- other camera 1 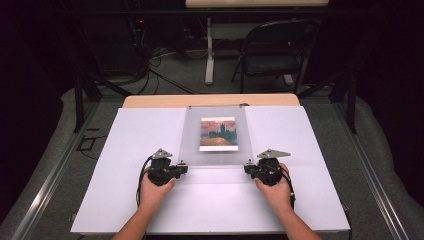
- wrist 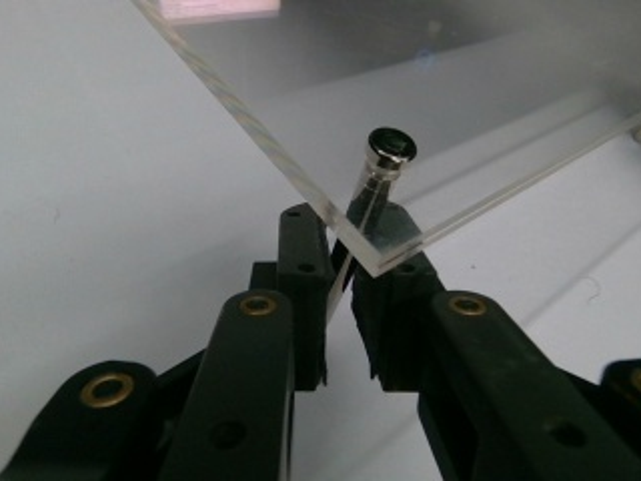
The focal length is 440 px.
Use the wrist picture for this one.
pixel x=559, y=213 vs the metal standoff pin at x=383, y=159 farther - pixel x=559, y=213
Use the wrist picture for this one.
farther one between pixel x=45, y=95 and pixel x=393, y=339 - pixel x=45, y=95
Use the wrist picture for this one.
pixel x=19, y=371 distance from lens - 9.6 centimetres
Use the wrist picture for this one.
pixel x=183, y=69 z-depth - 15.4 centimetres
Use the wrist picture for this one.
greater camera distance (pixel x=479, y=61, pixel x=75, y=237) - pixel x=479, y=61
